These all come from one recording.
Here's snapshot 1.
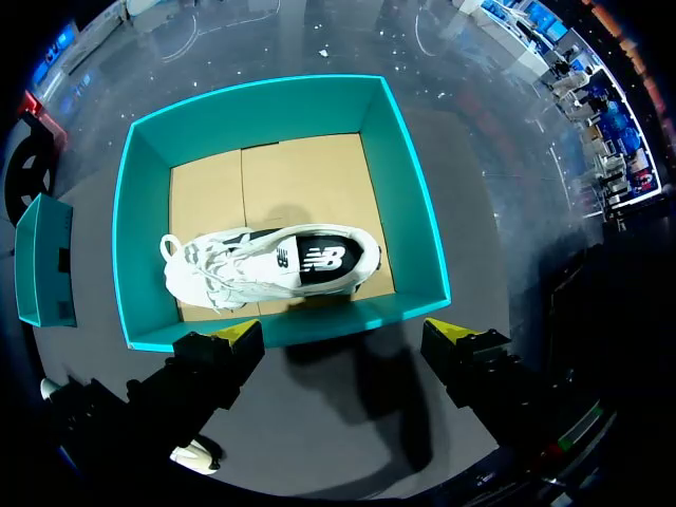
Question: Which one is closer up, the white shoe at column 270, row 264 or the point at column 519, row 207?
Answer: It's the white shoe at column 270, row 264.

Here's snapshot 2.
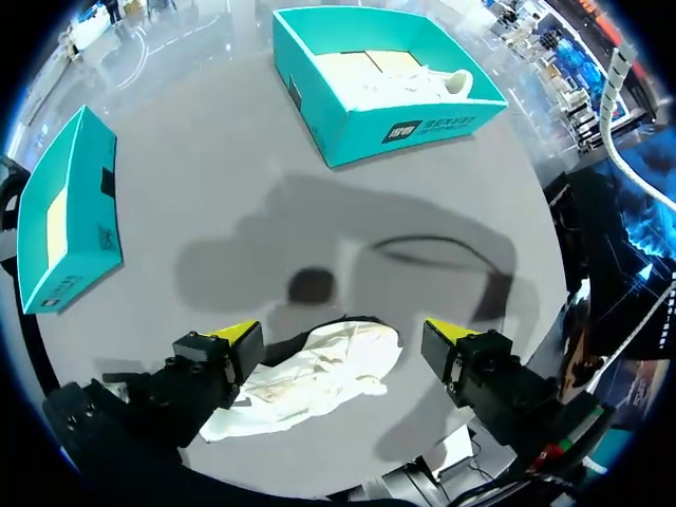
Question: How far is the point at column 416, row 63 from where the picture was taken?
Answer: That's 0.422 meters.

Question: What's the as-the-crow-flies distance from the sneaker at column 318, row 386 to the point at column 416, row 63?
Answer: 0.694 meters or so.

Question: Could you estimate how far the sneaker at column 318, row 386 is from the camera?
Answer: Around 0.206 meters.

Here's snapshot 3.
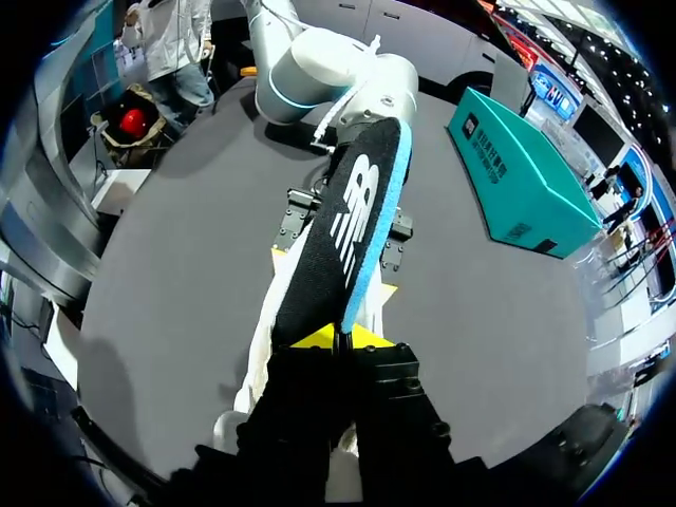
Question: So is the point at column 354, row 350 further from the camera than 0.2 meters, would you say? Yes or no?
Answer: no

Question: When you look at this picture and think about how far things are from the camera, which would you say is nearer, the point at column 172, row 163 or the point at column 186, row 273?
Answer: The point at column 186, row 273 is in front.

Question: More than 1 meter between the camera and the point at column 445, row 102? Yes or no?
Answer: no

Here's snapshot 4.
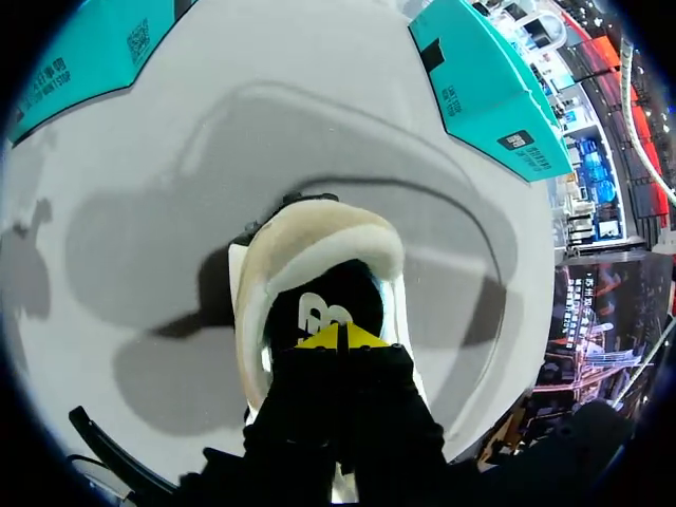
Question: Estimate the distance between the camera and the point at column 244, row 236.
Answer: 0.156 meters, roughly.

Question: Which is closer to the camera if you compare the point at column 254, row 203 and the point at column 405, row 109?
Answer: It looks like the point at column 254, row 203 is nearer.

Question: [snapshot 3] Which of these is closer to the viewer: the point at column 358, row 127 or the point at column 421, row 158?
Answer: I'd say the point at column 358, row 127.

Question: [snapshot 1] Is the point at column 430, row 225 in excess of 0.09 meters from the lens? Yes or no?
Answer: yes

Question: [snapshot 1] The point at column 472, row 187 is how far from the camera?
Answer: Roughly 0.410 meters from the viewpoint.

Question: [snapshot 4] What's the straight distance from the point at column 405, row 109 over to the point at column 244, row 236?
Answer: Around 0.235 meters.

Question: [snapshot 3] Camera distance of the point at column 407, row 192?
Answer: About 0.338 meters.

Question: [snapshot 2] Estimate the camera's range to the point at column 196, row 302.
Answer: Close to 0.271 meters.

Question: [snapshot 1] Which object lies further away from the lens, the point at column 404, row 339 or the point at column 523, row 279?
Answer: The point at column 523, row 279 is more distant.

